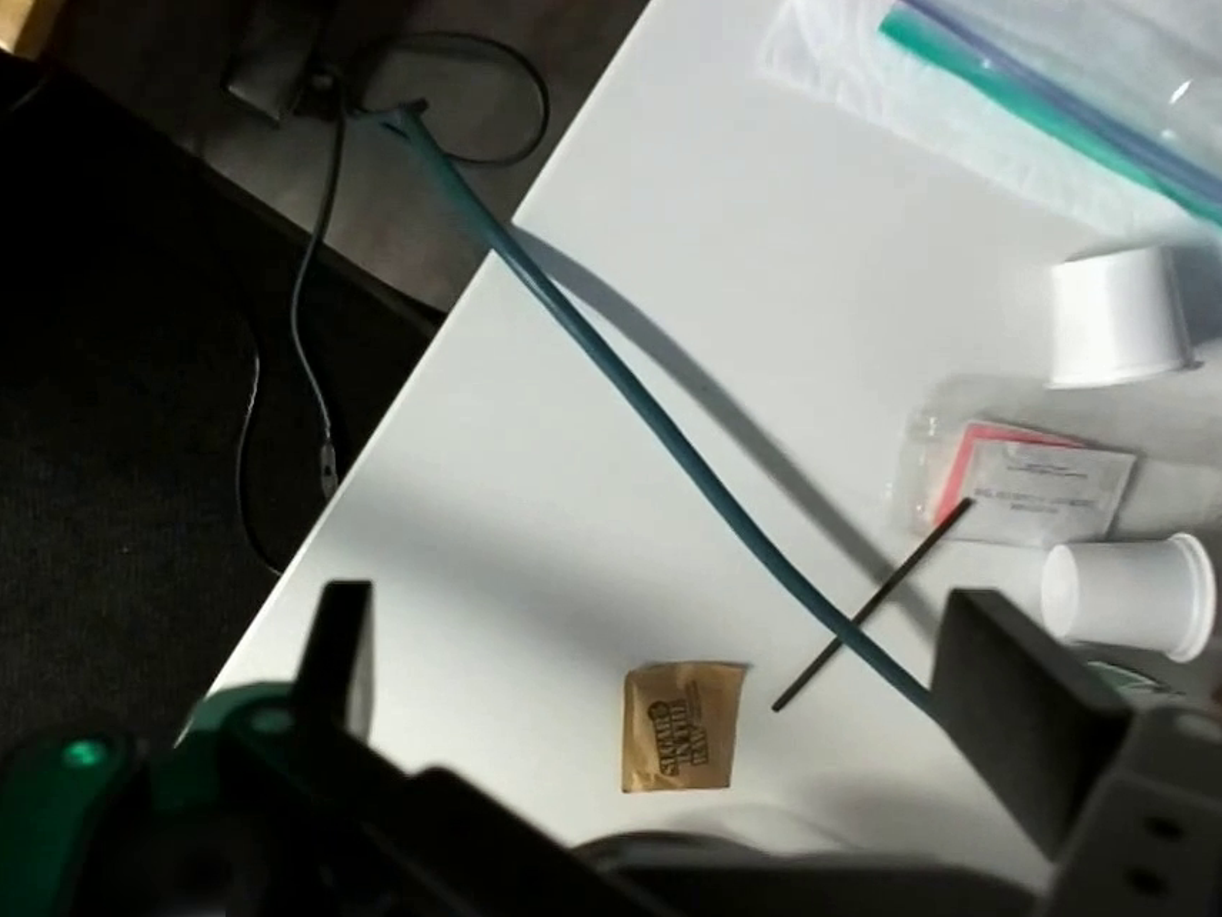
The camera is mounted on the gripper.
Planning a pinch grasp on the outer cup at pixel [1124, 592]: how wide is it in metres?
I'd estimate 0.04 meters.

